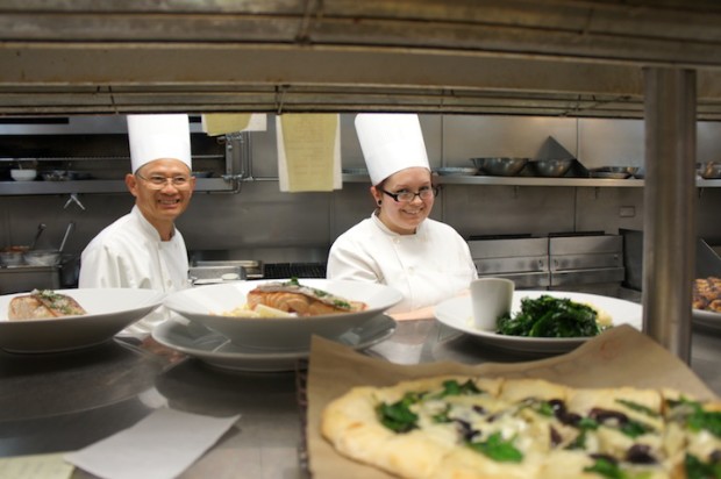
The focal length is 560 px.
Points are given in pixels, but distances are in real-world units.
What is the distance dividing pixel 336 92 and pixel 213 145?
11.0 ft

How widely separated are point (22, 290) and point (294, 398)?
3.16m

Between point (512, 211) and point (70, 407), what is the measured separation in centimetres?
445

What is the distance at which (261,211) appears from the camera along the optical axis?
4441 mm

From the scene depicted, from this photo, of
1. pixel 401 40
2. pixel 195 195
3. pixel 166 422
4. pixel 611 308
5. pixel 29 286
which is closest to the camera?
pixel 401 40

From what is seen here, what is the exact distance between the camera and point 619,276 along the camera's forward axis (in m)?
4.56

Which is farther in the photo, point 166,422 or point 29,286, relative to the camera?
point 29,286

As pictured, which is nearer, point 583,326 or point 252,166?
point 583,326

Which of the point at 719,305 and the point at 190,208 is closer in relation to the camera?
the point at 719,305

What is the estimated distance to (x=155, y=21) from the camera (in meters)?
0.64

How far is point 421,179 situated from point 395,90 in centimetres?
177

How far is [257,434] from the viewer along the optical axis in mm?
819

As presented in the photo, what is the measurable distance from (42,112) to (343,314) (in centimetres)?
73

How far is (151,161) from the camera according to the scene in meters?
2.81

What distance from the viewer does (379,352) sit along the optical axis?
3.86 ft

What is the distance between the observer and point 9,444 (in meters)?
0.78

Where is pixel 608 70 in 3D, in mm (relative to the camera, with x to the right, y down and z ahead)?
(472, -321, 1056)

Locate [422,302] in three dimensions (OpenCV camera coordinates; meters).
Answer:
(0.31, 0.32, 2.79)

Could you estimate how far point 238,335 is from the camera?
108 centimetres

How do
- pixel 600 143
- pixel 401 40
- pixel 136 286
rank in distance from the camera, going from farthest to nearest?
pixel 600 143 → pixel 136 286 → pixel 401 40

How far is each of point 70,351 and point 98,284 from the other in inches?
57.3

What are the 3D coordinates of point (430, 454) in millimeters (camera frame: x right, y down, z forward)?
(86, 263, 681)

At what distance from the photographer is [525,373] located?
946 millimetres
